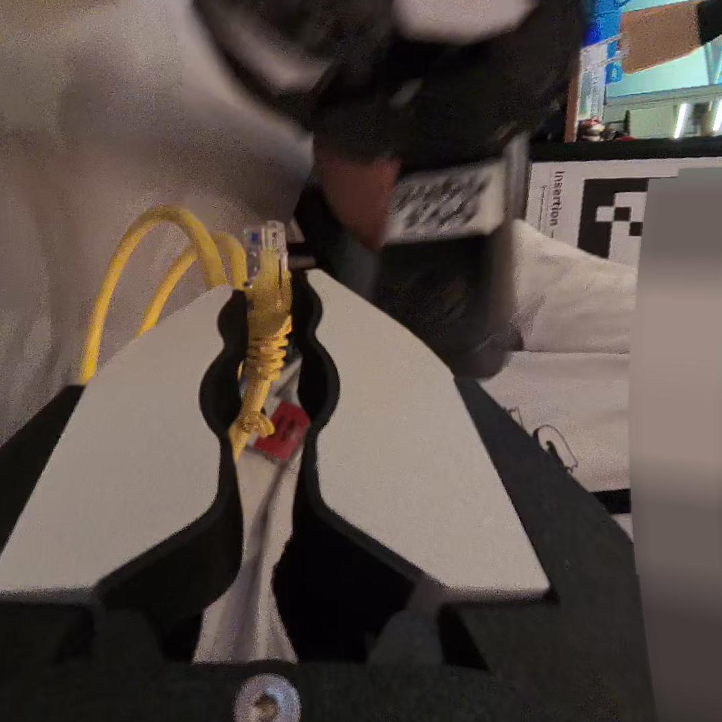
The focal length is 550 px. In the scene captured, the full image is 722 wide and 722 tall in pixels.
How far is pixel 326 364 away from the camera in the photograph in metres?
0.098

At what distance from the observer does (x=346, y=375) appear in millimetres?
96

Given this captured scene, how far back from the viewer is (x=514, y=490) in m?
0.080

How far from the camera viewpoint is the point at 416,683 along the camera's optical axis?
54 millimetres

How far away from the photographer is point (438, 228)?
19.1cm

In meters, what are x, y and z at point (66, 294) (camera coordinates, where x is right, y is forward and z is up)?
(-0.138, 0.235, 0.031)

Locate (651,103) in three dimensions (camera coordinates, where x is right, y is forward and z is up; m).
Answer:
(2.320, 4.814, 2.140)

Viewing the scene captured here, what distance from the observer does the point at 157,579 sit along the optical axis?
0.064 m

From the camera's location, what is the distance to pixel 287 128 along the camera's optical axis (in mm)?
430

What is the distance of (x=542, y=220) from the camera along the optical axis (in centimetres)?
78.7

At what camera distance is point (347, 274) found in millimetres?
539

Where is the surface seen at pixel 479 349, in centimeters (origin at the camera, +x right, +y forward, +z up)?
(3.2, 16.4, 0.4)
